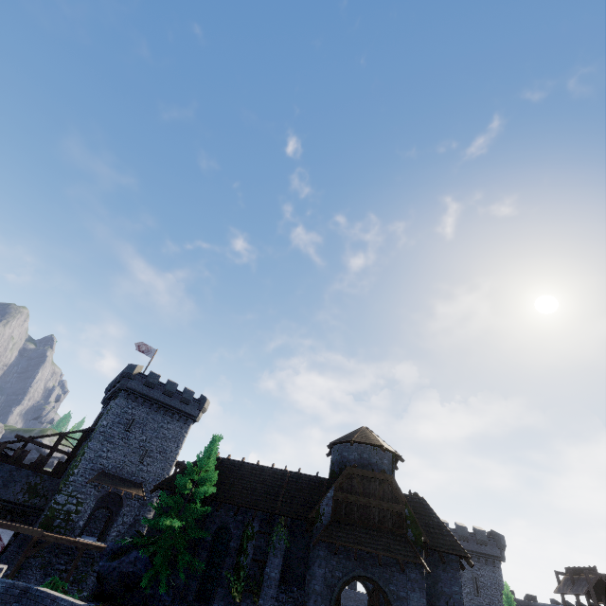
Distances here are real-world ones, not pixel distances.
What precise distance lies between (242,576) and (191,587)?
11.0ft

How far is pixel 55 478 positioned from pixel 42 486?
1113mm

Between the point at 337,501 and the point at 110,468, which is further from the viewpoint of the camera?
the point at 110,468

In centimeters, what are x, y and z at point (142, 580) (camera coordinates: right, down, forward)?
(-899, 1556, 1697)

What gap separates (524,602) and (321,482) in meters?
43.6

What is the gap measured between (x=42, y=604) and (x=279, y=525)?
1272cm

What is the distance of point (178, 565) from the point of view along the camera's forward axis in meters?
17.8

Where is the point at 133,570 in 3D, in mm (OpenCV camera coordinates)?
(-9562, 15049, 17047)

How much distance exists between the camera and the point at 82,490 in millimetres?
31125

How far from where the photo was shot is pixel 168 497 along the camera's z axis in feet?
63.6

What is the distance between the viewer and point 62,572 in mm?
27578

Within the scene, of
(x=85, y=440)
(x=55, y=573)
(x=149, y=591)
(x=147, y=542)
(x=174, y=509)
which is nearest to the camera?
(x=149, y=591)

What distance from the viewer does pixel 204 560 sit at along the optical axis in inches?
789

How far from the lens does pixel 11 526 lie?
82.7 feet

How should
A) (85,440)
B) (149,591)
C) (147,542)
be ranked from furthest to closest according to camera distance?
(85,440), (147,542), (149,591)

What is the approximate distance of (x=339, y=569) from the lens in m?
17.1

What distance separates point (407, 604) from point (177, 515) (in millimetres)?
14131

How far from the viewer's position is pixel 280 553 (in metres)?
20.0

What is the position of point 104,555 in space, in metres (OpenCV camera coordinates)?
(-11.89, 15.12, 18.16)

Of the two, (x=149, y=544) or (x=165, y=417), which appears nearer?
(x=149, y=544)

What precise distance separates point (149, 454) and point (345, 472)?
89.3 ft

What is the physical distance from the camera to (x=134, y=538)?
17.9 metres
